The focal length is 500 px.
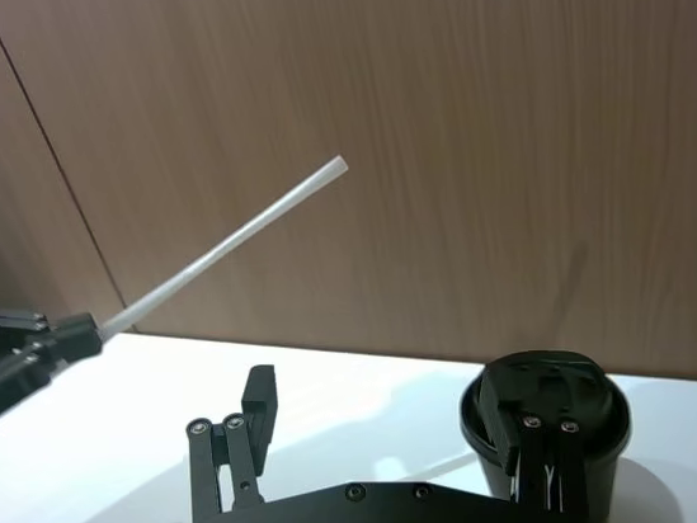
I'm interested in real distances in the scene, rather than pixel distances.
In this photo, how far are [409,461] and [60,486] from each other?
1.085 feet

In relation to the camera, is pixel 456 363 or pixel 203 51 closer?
pixel 203 51

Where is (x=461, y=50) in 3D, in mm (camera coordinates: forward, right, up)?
(361, 81, 152)

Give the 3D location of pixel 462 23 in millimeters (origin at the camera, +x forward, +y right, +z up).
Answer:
(352, 80, 167)

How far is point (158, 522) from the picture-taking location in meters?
0.391

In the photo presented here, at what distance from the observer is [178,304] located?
25.25 inches

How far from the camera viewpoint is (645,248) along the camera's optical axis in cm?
37.0

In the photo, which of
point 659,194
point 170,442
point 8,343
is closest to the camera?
point 8,343

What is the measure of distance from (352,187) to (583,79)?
7.93 inches

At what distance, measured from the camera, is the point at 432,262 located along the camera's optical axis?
1.489ft

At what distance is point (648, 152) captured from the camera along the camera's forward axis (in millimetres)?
341

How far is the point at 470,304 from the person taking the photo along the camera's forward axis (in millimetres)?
457

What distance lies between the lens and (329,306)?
0.533 m

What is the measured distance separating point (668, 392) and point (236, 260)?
0.428 meters

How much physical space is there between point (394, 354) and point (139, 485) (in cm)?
27.0

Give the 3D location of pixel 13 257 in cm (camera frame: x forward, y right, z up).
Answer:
(75.5, -51.2, 0.7)

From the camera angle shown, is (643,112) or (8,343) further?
(643,112)

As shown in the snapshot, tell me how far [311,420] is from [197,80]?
1.096 ft

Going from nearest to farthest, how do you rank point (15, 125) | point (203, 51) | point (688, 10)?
point (688, 10), point (203, 51), point (15, 125)

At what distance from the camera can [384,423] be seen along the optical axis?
434mm

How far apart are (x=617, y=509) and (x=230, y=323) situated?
0.446 metres

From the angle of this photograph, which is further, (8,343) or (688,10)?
(688,10)

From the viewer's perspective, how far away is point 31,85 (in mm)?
558
